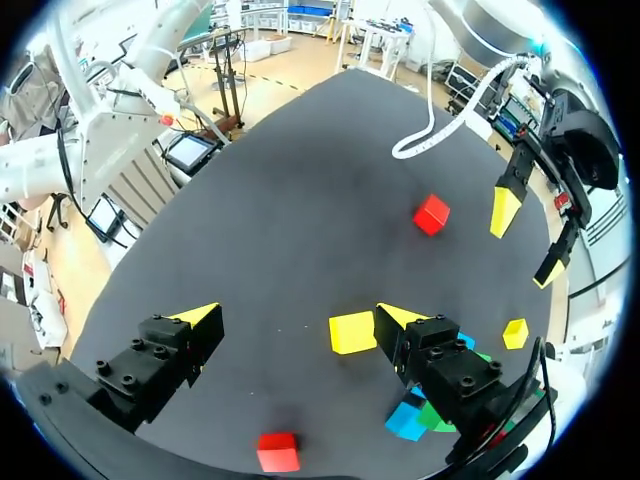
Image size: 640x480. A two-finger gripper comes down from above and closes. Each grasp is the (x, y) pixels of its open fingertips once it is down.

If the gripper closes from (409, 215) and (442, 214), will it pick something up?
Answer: Yes

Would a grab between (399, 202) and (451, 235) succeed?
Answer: Yes

